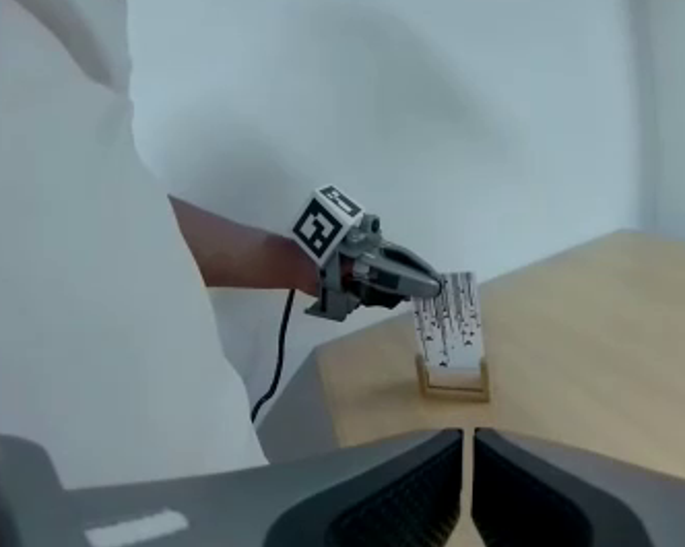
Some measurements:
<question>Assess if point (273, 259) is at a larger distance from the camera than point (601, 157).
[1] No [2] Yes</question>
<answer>[1] No</answer>
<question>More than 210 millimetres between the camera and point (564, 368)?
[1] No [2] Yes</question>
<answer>[2] Yes</answer>
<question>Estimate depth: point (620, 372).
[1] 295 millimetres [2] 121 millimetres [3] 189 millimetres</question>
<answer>[1] 295 millimetres</answer>
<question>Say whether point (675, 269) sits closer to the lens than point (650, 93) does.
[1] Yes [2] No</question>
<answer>[1] Yes</answer>
